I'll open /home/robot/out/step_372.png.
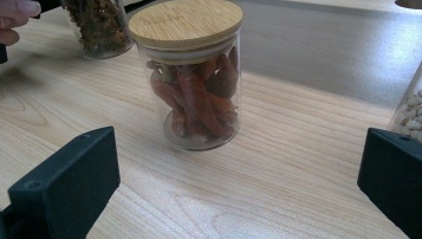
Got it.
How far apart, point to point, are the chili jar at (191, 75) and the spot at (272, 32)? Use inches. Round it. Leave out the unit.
9
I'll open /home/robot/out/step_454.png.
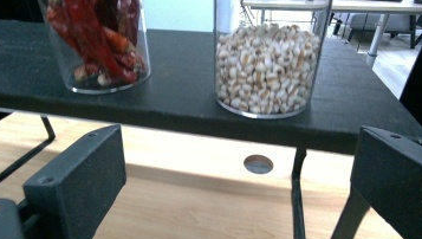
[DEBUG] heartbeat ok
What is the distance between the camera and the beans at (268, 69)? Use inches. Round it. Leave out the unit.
5
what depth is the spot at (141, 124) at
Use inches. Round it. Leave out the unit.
6
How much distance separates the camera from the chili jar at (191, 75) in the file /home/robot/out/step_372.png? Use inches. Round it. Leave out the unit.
6
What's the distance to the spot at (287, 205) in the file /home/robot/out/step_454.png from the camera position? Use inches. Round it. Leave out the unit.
13
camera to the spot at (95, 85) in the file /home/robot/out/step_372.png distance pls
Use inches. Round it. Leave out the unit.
11
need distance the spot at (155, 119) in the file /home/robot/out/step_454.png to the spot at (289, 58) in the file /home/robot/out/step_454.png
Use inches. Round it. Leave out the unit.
3
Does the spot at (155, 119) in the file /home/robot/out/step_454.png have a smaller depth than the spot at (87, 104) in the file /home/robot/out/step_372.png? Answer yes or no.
yes
